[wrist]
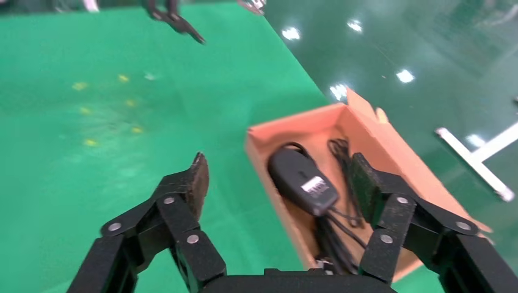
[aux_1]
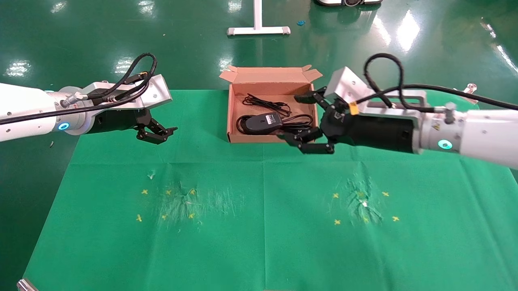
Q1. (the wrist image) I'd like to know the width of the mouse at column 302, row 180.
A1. 0.056 m

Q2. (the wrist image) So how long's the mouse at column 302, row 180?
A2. 0.101 m

